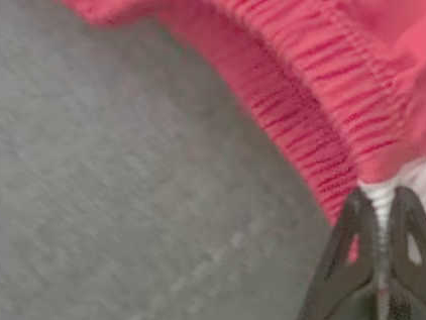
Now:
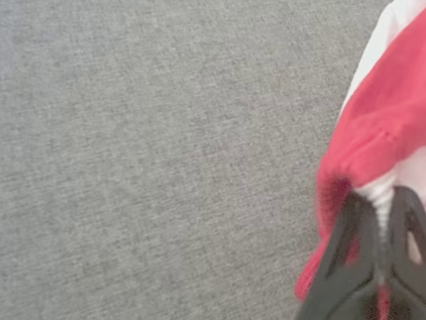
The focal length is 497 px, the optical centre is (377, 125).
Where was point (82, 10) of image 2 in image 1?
out of view
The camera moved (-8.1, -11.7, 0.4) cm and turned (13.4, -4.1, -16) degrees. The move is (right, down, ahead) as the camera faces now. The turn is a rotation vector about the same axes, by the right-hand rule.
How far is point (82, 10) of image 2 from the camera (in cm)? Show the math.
Same point in image 1: out of view, so can't triangulate
Estimated depth: about 18.9 cm
